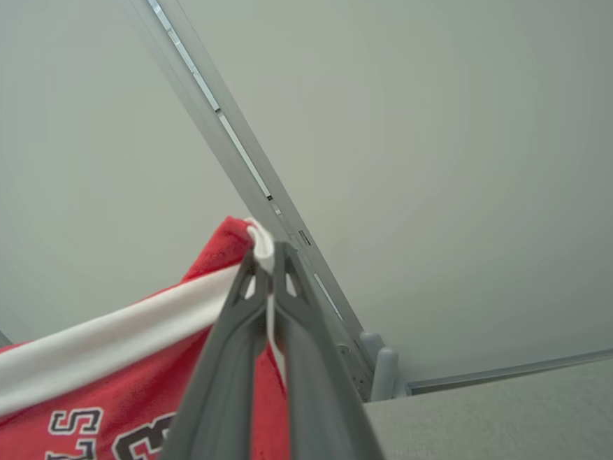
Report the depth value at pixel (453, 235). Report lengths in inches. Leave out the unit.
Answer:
20.0
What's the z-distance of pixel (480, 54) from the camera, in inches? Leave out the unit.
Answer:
15.8
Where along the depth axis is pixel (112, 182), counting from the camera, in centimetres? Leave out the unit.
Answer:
53.6
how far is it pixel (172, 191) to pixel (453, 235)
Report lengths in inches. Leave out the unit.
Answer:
16.6
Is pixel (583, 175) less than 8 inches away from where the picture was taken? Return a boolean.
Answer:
false
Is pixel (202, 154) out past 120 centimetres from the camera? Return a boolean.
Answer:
false
